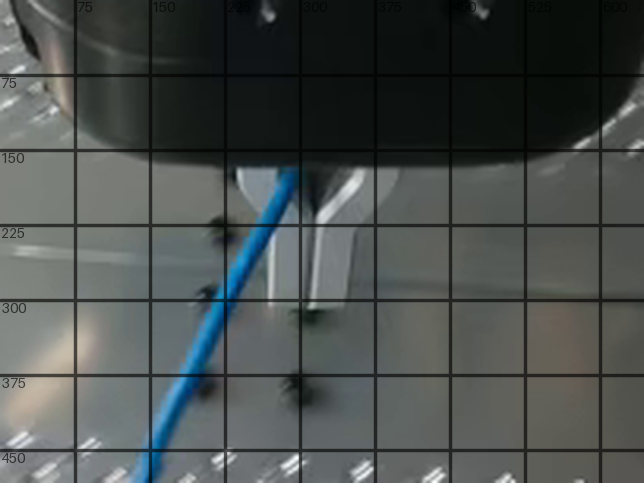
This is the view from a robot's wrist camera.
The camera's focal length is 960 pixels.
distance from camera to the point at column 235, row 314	30.9 centimetres.
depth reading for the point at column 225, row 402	28.8 centimetres.
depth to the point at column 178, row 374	29.3 centimetres.
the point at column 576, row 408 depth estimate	29.8 centimetres.
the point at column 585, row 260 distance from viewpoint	33.6 centimetres.
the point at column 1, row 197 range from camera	33.3 centimetres.
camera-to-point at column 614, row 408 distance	30.0 centimetres.
